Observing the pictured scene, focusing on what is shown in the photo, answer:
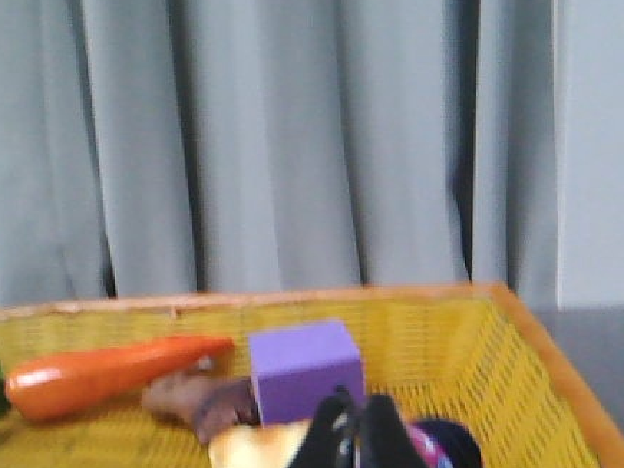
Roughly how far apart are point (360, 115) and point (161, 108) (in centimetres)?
18.4

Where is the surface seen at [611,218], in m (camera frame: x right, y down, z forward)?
(0.280, -0.014, 0.644)

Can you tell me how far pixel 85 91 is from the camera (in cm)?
66.0

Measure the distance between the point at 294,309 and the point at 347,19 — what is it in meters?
0.30

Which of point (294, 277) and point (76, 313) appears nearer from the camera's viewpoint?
point (76, 313)

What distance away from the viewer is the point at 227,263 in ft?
2.30

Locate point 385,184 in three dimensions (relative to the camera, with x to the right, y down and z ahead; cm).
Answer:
(7.0, -4.8, 67.2)

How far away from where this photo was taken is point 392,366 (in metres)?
0.48

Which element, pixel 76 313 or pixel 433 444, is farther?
pixel 76 313

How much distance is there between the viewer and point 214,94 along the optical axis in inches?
26.33

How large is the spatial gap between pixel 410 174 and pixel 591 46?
7.61 inches

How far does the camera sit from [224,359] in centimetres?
48.9

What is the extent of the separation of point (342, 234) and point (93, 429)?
0.30m

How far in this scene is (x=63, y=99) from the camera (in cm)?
65.2

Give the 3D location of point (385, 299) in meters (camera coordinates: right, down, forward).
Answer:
(0.051, 0.046, 0.487)

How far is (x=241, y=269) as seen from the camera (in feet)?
2.29

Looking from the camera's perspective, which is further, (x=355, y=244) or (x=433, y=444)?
(x=355, y=244)

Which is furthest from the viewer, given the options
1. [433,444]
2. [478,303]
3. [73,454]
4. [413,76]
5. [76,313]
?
[413,76]

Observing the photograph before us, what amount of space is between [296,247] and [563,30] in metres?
0.31

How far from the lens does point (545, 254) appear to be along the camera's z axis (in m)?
0.67

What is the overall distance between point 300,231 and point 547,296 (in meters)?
0.25

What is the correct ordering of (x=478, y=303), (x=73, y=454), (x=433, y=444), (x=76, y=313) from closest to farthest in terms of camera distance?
(x=433, y=444) < (x=73, y=454) < (x=478, y=303) < (x=76, y=313)

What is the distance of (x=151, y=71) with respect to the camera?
2.121 ft
